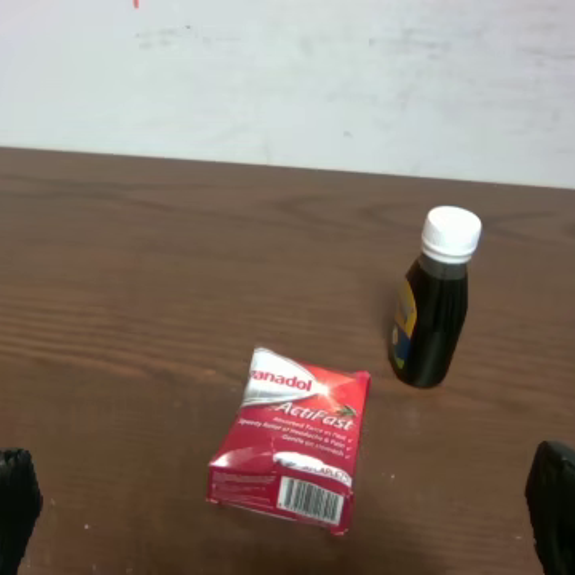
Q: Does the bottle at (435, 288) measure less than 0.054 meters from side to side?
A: Yes.
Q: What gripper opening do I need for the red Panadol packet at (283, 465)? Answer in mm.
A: Close to 62 millimeters.
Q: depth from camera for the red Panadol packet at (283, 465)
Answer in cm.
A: Somewhere near 24.1 centimeters.
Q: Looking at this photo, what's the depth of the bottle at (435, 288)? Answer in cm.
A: Close to 28.6 centimeters.
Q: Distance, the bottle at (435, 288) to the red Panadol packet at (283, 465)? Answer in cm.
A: roughly 12.6 centimeters
